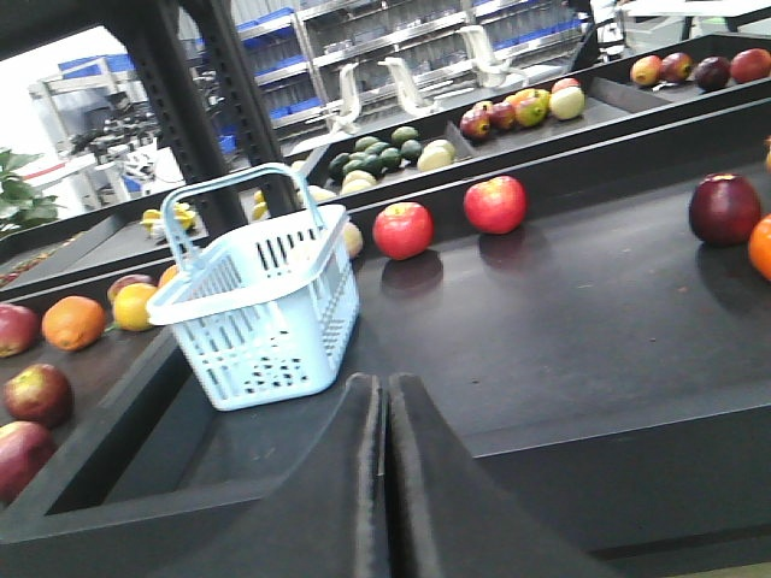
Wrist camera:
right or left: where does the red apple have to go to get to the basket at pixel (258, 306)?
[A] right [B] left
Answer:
B
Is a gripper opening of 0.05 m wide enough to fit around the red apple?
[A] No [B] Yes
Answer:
A
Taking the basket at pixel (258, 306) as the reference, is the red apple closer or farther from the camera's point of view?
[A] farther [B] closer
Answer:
A
